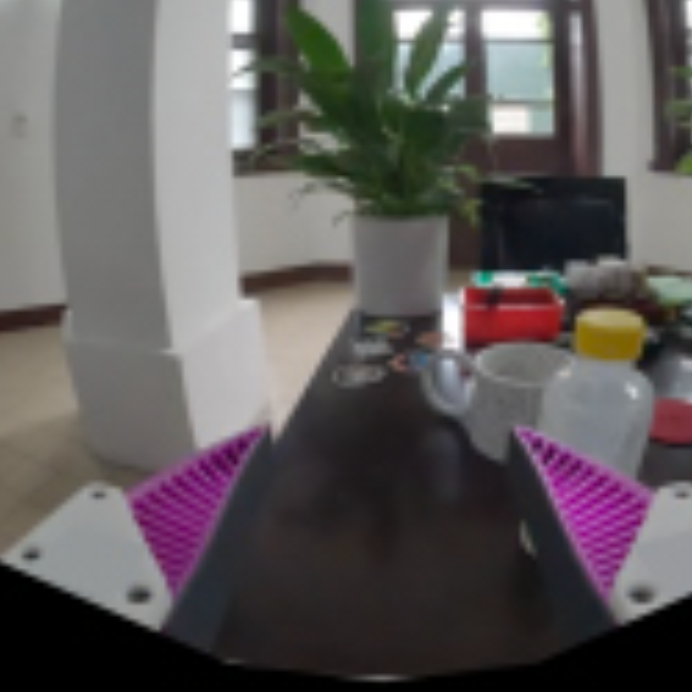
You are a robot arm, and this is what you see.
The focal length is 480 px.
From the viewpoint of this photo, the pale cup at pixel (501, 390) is 37.6 cm away.
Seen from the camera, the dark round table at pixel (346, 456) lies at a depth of 42.6 cm.
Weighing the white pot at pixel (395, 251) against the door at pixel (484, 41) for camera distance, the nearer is the white pot.
